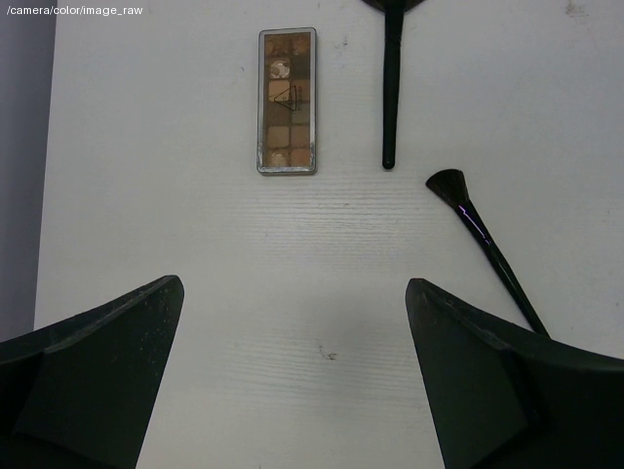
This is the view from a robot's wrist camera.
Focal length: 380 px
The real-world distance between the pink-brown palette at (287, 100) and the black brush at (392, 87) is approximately 9.1 cm.
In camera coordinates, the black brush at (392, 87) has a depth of 32.1 cm.
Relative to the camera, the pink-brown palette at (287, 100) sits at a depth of 33.3 cm.
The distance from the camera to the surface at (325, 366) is 32.3 cm.
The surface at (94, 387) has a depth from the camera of 8.8 cm.
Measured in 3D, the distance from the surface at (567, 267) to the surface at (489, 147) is 11.6 cm.
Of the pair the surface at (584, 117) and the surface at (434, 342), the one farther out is the surface at (584, 117).
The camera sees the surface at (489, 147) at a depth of 31.7 cm.
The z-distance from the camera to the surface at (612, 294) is 29.9 cm.
